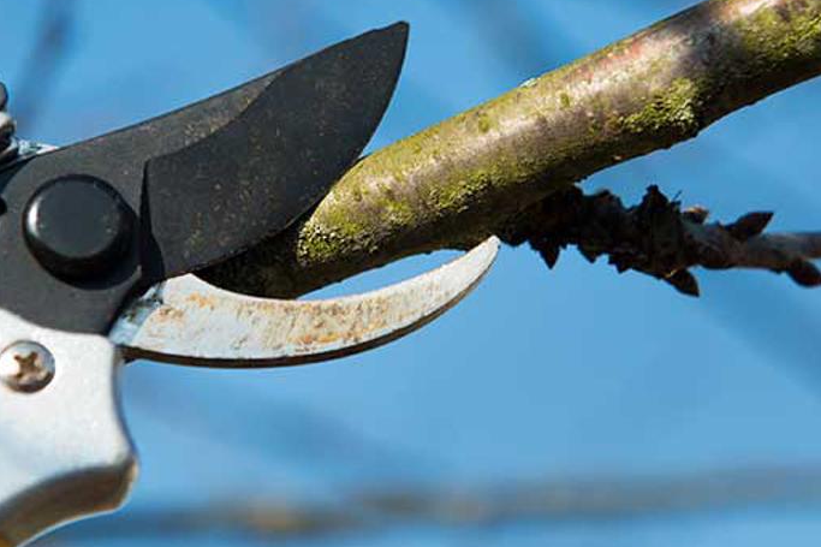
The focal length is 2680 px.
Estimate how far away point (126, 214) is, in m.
0.43
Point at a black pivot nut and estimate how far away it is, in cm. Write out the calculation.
Location: (77, 227)
Edge pixels: (25, 218), (132, 236)
Size in pixels = √((132 - 25)² + (236 - 218)²) = 109 px
Actual size ≈ 1.7 cm
Distance from the camera = focal length · actual size / size in pixels = 2680 · 1.7 / 109 = 41.8 cm
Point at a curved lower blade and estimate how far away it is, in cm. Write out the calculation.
Location: (286, 323)
Edge pixels: (114, 339), (474, 287)
Size in pixels = √((474 - 114)² + (339 - 287)²) = 364 px
Actual size ≈ 5.8 cm
Distance from the camera = focal length · actual size / size in pixels = 2680 · 5.8 / 364 = 42.7 cm
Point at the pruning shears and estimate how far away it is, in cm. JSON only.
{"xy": [36, 283], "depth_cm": 42.2}
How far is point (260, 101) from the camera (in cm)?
44.2
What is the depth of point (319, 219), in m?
0.45
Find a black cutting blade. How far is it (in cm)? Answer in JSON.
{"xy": [186, 184], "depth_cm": 43.7}
